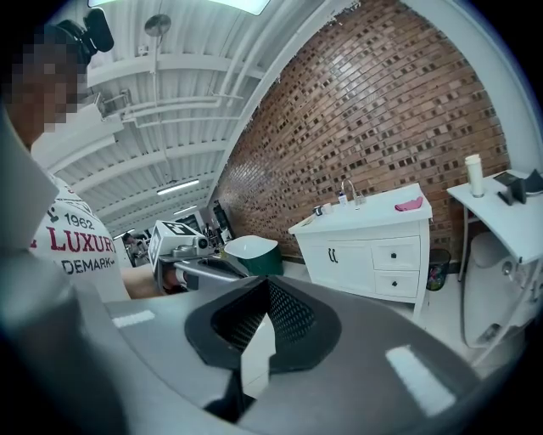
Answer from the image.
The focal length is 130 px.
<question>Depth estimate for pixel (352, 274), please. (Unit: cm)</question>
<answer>82.3 centimetres</answer>
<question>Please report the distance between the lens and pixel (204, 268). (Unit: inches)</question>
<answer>5.6 inches</answer>
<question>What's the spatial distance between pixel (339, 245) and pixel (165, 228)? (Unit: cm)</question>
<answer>99.1 centimetres</answer>
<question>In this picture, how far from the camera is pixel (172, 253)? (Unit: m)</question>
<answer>0.165 metres</answer>
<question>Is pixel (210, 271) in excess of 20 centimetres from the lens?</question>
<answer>no</answer>
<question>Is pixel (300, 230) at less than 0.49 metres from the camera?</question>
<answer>no</answer>
